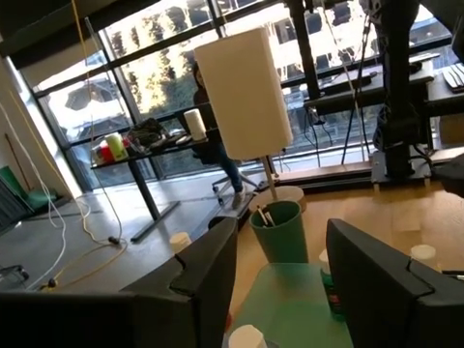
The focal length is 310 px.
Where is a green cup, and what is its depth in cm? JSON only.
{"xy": [280, 238], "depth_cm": 47.4}
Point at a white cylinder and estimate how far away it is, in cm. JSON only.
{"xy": [192, 115], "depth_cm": 226.0}
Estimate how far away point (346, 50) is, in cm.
284.8
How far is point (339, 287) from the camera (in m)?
0.092
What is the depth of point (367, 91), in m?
1.104
